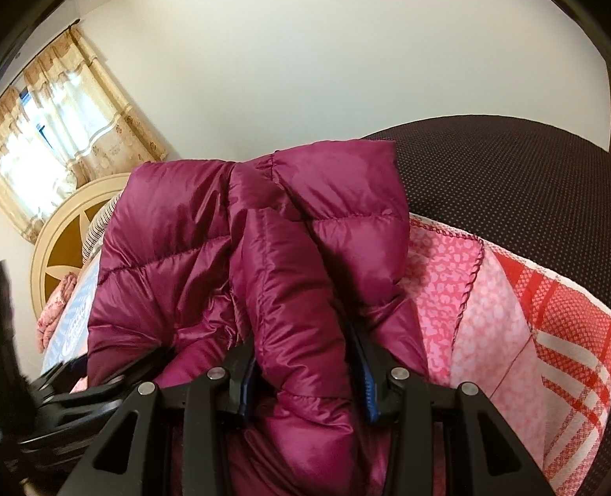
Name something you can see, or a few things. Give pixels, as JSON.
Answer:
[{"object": "red-check quilt", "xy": [540, 340]}, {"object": "round cream headboard", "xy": [58, 250]}, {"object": "dark dotted sheet", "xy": [520, 183]}, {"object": "jacket", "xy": [288, 292]}]

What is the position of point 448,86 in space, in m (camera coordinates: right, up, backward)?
(0.476, 0.559, -0.568)

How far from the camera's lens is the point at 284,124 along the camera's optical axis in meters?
1.331

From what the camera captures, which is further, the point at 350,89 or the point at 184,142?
the point at 184,142

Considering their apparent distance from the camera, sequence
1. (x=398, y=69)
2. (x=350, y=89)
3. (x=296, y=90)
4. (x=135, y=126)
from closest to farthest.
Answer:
(x=398, y=69) → (x=350, y=89) → (x=296, y=90) → (x=135, y=126)

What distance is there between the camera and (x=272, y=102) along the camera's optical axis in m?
1.225

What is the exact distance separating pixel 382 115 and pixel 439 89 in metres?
0.301

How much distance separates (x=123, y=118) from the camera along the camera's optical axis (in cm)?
131.9

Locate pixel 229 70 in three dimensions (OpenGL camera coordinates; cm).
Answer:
(-47.0, 112.4, -115.7)

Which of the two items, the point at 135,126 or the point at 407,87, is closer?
the point at 407,87

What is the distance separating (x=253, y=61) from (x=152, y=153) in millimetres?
1159

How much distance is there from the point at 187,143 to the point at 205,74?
703mm

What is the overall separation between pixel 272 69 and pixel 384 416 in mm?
1386

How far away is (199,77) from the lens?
1.336m

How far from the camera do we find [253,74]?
110.0cm

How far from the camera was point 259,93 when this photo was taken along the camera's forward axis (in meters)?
1.211

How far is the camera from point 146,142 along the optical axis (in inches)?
60.04

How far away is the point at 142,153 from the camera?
1532mm
